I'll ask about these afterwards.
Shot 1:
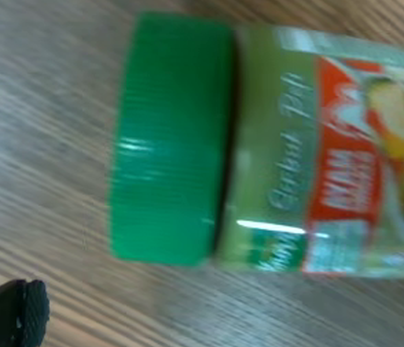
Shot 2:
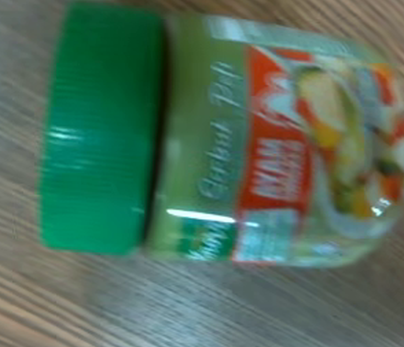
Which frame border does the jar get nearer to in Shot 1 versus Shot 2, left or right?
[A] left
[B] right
B
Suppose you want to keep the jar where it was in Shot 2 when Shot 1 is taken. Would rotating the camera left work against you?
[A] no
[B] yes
B
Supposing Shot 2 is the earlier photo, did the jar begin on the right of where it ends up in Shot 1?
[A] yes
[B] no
B
